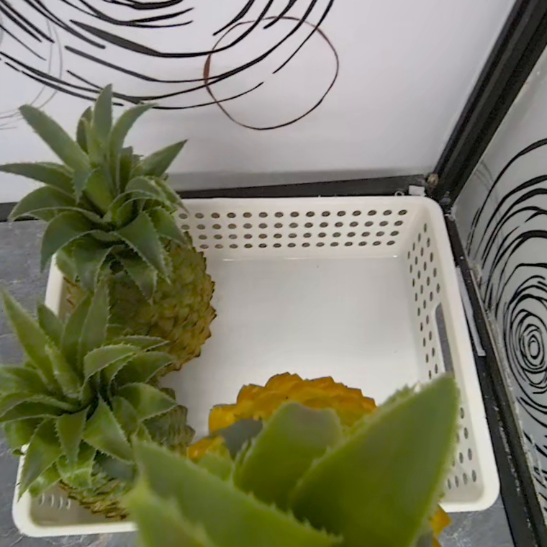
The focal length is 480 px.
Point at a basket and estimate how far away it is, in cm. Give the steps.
Pixel: (305, 219)
Endpoints: (200, 356), (473, 353)
Span in pixels = sqrt((473 - 200)**2 + (356 - 353)**2) = 273 px
Physical span ~ 24.1 cm
Distance = focal length * physical span / span in pixels = 480 * 24.1 / 273 = 42.4 cm
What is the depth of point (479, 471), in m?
0.35
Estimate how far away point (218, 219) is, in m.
0.45
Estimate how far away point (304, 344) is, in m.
0.46
